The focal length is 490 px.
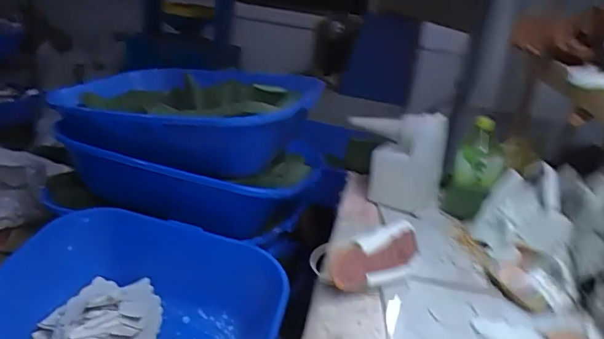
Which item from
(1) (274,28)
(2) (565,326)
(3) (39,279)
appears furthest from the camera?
(1) (274,28)

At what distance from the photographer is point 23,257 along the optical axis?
103.7 centimetres

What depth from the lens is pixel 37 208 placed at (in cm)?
130.2

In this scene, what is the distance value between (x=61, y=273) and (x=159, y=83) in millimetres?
520

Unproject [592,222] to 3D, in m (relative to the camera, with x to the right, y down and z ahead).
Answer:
(0.416, 0.076, 0.699)

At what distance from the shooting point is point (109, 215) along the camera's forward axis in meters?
1.04

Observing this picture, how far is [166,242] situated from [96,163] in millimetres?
242

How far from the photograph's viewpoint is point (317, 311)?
26.57 inches

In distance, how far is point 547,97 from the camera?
3.303 ft

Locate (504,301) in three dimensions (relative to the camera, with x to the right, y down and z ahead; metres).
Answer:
(0.300, 0.196, 0.723)

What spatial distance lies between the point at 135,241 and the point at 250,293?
27.1 centimetres

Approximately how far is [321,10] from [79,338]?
2.02 meters

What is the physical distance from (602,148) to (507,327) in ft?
1.69

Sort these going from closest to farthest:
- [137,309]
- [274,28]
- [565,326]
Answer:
[565,326]
[137,309]
[274,28]

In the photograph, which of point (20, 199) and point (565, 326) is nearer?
point (565, 326)

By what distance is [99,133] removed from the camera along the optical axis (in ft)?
3.58

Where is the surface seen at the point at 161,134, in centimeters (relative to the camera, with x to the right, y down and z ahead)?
(-30.0, -7.4, 103.9)

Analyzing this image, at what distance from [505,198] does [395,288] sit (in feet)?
0.91

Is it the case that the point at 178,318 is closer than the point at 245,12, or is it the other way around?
the point at 178,318

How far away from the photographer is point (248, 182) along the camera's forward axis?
106.4 cm

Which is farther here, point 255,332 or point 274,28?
point 274,28

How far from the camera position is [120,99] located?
1.14 meters

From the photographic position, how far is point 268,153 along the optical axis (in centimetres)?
115.3
